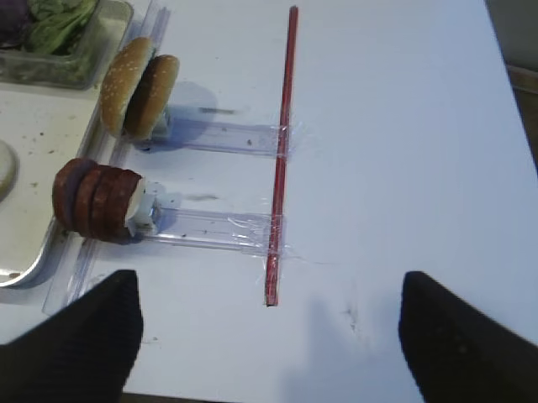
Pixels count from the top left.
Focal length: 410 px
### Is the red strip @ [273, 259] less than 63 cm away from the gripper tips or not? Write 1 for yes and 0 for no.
1

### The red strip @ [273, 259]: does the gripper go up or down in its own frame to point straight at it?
down

